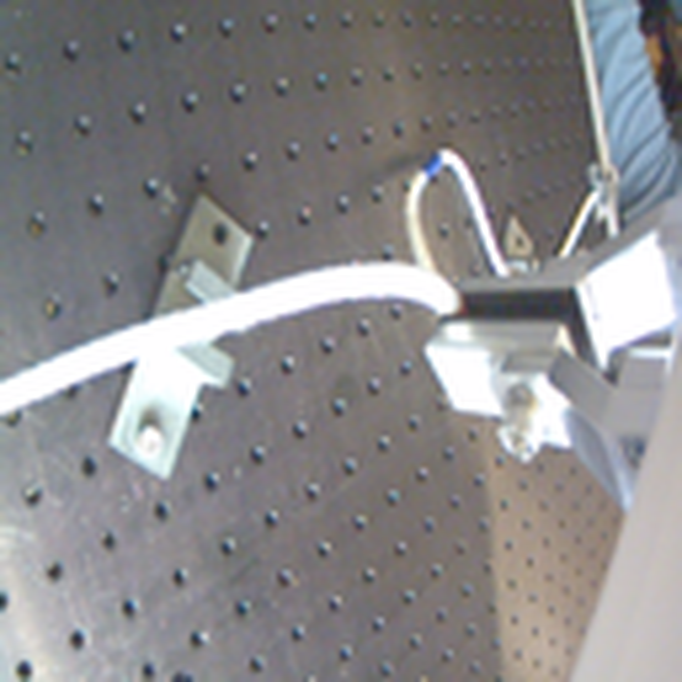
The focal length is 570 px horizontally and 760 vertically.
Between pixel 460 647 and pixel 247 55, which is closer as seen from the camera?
pixel 247 55

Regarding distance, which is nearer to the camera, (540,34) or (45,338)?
(45,338)

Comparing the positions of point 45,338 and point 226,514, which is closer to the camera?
point 45,338

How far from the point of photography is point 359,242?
0.30 metres

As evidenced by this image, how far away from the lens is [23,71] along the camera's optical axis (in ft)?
0.63

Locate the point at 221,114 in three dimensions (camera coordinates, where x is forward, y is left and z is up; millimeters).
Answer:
(245, 53, 78)

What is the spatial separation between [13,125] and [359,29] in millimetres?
186

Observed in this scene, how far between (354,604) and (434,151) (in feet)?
0.67

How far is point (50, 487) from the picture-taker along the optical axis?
7.90 inches

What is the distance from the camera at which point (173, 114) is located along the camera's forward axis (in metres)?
0.23

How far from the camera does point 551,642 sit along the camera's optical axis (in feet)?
1.42

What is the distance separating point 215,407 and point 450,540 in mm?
175

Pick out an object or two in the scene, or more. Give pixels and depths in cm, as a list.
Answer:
- clip (167, 402): 22.8 cm

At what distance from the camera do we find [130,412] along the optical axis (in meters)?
0.22

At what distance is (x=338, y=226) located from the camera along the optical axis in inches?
11.32

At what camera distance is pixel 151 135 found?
0.23 meters

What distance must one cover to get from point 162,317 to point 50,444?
6.0 cm

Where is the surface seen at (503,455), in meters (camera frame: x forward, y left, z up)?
(0.379, -0.115, -0.057)
